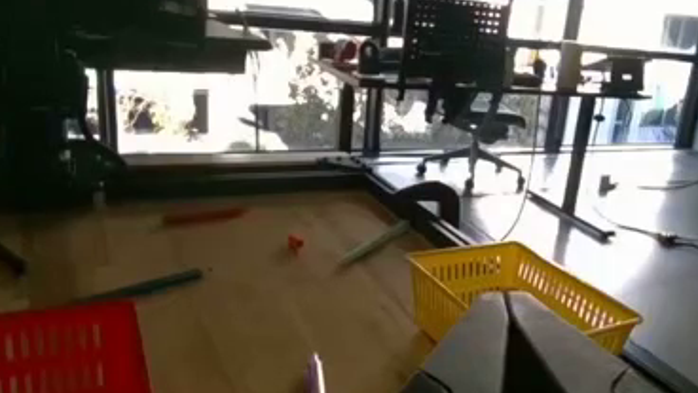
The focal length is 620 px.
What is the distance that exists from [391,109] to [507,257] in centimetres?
304.5

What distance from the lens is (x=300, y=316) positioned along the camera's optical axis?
0.496m

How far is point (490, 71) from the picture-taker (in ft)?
8.573

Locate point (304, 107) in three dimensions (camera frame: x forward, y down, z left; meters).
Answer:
(3.571, -0.501, 0.236)

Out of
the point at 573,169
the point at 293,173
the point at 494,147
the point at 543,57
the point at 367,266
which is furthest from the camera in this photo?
the point at 494,147

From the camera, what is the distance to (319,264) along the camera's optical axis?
0.593m

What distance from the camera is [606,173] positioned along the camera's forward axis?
409.2 centimetres

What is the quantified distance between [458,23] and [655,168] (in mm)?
2749

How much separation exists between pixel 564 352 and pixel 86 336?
0.356 metres

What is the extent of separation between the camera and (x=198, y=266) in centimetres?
57.6

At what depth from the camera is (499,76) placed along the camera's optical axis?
2.636 m

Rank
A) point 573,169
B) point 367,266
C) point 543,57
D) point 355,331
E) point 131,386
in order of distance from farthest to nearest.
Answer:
1. point 573,169
2. point 543,57
3. point 367,266
4. point 355,331
5. point 131,386

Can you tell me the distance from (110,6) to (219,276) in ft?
0.802

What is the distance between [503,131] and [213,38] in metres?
2.838

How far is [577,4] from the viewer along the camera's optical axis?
4.023 meters

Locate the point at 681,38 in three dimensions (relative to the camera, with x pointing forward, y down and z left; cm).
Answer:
(445.4, -123.4, -258.0)

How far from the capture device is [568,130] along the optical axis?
400.3 centimetres

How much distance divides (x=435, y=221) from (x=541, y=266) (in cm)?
20.6

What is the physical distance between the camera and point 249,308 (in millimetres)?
507

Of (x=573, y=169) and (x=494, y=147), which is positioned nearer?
(x=573, y=169)

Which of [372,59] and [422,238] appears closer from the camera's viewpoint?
[422,238]

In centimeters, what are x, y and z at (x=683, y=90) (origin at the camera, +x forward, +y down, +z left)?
(464.7, -87.2, -271.2)
